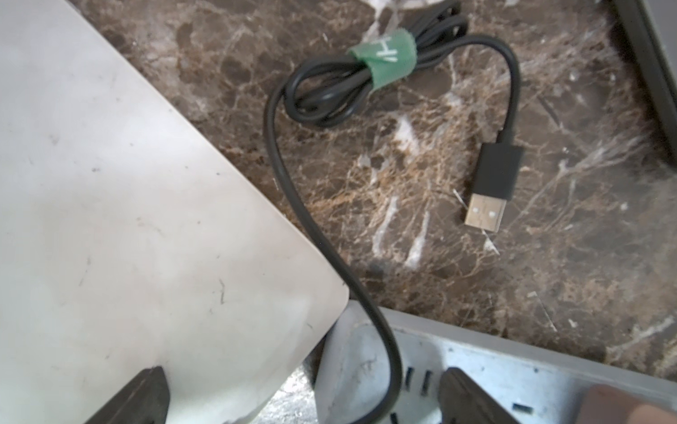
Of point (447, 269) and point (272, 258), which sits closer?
point (272, 258)

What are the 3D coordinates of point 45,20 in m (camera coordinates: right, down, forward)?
(-0.084, -0.052, 0.076)

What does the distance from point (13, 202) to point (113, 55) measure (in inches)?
1.96

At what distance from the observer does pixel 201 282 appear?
0.305 ft

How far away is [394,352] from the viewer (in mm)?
92

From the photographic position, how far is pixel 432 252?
0.133 meters

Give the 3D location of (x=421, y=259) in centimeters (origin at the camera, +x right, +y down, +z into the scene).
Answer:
(3.4, 1.9, 13.2)

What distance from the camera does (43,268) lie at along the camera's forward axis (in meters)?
0.079

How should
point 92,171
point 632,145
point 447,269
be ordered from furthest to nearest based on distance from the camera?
point 632,145
point 447,269
point 92,171

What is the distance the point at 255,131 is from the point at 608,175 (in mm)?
162

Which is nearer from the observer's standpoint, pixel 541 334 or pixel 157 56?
pixel 157 56

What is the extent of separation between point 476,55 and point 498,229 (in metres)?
0.069

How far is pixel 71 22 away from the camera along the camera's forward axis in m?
0.078

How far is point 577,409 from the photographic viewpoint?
113 mm

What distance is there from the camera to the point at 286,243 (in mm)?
101

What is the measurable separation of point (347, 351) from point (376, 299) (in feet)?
0.106

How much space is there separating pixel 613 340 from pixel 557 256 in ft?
0.174

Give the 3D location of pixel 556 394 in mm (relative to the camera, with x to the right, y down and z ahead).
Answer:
(72, 57, 111)

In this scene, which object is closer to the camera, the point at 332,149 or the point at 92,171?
the point at 92,171

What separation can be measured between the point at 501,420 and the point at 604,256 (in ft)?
0.403

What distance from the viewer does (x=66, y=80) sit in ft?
0.257

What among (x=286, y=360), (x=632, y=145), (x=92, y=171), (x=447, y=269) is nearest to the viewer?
(x=92, y=171)

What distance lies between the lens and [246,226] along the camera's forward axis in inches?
3.79
